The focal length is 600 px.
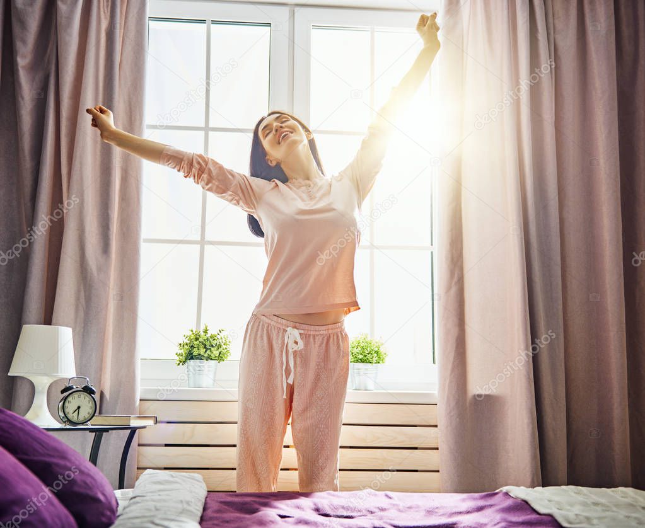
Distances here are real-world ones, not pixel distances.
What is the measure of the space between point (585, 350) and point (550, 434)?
1.25ft

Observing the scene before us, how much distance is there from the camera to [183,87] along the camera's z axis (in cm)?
267

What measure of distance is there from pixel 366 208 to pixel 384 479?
3.71ft

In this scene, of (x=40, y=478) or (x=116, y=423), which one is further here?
(x=116, y=423)

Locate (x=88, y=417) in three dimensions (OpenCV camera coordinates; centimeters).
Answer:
(-74, 49, 192)

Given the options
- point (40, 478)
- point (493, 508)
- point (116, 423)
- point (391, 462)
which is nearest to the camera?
point (40, 478)

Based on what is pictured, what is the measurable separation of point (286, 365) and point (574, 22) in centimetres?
196

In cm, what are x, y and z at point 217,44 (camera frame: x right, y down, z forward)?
(-47, -98, 271)

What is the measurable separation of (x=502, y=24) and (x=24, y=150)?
199cm

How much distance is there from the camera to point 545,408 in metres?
2.29

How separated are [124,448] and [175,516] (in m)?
1.15

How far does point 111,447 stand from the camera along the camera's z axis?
7.20 ft

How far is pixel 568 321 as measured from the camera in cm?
244

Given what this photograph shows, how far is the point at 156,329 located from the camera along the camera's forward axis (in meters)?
2.56

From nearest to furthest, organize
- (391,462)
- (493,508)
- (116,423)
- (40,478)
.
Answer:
(40,478)
(493,508)
(116,423)
(391,462)

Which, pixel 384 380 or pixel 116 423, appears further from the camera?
pixel 384 380

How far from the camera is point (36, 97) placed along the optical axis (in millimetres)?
2410

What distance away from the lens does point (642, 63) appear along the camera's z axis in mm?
2588

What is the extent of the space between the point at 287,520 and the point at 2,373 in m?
1.61

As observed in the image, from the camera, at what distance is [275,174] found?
2.07 metres

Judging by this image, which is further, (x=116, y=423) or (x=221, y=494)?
(x=116, y=423)

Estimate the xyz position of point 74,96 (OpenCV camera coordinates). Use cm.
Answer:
(-99, -67, 241)

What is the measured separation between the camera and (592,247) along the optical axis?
2.48 m
